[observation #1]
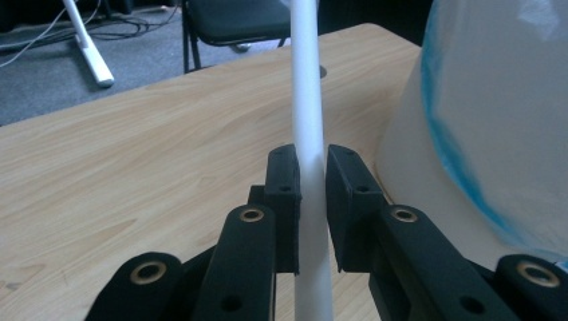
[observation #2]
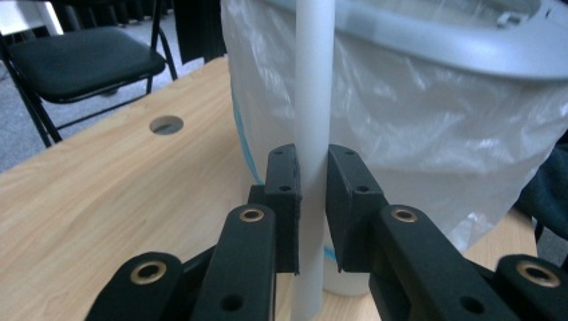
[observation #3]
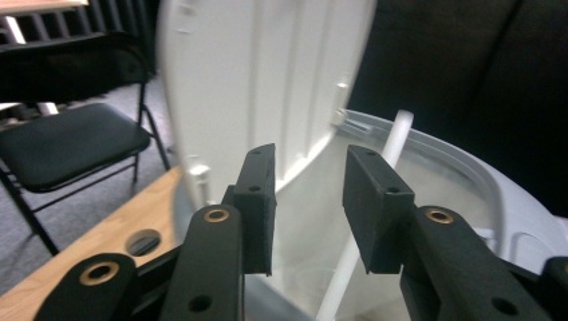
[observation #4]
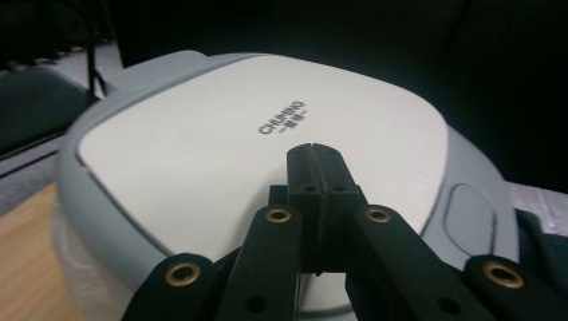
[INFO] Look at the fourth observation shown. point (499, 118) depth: 1.041 meters
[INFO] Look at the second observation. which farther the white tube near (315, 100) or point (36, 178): Point (36, 178)
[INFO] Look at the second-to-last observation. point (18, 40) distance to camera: 1.330 meters
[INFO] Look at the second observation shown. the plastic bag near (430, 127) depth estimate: 0.125 meters
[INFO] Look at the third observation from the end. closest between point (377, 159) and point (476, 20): Point (377, 159)
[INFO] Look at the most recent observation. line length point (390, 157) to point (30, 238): 0.430 meters
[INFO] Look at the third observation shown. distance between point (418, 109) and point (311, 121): 1.026 meters
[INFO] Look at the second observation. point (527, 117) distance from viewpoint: 0.122 meters
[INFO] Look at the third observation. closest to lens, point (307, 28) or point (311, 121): Point (307, 28)
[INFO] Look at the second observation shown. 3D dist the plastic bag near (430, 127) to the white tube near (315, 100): 0.060 meters
